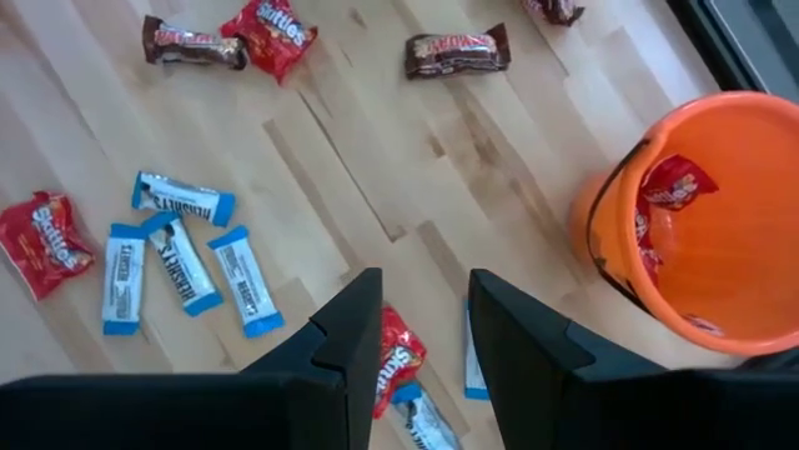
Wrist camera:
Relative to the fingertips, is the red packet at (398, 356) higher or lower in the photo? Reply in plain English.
The red packet at (398, 356) is lower in the photo.
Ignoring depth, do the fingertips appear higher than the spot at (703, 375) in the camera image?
Yes.
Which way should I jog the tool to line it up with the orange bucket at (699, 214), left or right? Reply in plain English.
The orange bucket at (699, 214) is positioned to the gripper's right.
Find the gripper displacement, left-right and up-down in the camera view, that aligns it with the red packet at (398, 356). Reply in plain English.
You point straight at the red packet at (398, 356) after moving 1.0 cm left and 17.7 cm down.
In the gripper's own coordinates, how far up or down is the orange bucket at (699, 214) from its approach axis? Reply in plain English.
For the arm to point straight at the orange bucket at (699, 214), its up/down shift in gripper coordinates is 6.3 cm down.
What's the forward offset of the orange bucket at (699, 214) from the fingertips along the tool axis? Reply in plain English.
Only counting the approach direction, the orange bucket at (699, 214) is forward of the fingertip plane by 24.2 cm.
